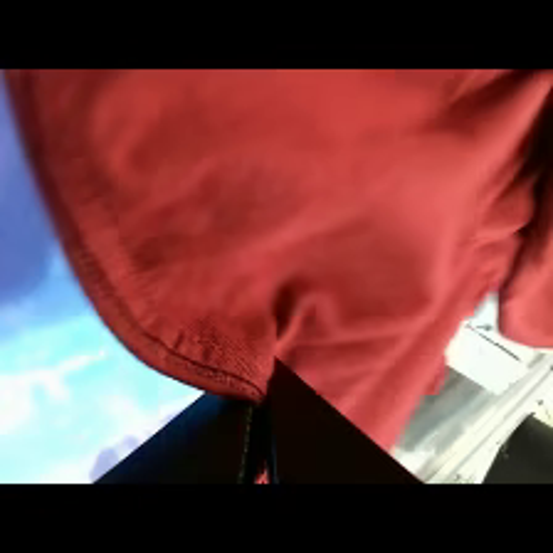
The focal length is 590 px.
the depth at pixel (534, 457)?
(1) 37 cm (2) 62 cm
-> (2) 62 cm
How far into the scene is pixel (504, 425), counting from the camera?
(1) 15 cm (2) 39 cm (3) 24 cm (4) 62 cm
-> (4) 62 cm
checking depth order, pixel (453, 435) or pixel (475, 448) nearer the camera?
(1) pixel (453, 435) (2) pixel (475, 448)
-> (1) pixel (453, 435)
